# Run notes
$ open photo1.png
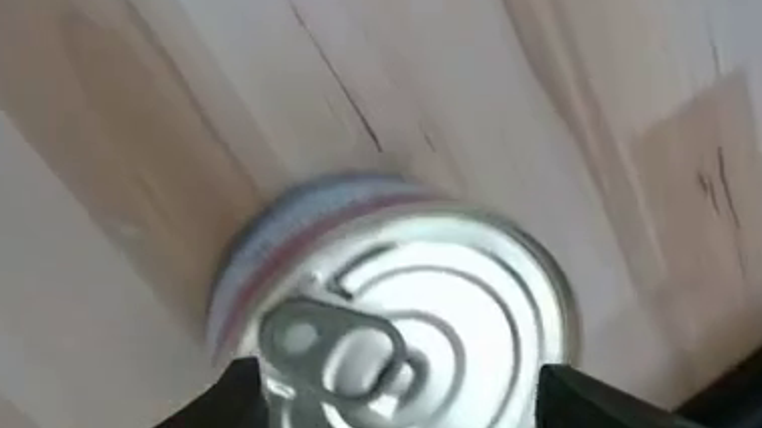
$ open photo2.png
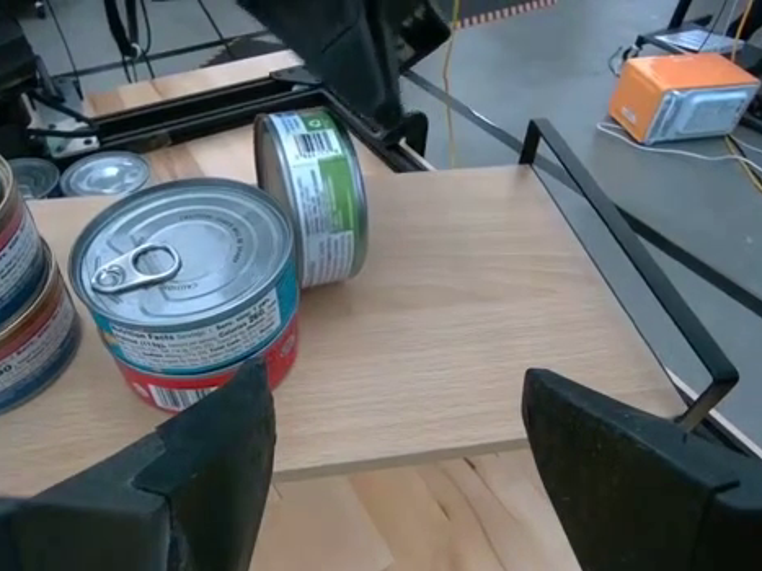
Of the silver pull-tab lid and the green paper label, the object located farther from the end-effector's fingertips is the green paper label.
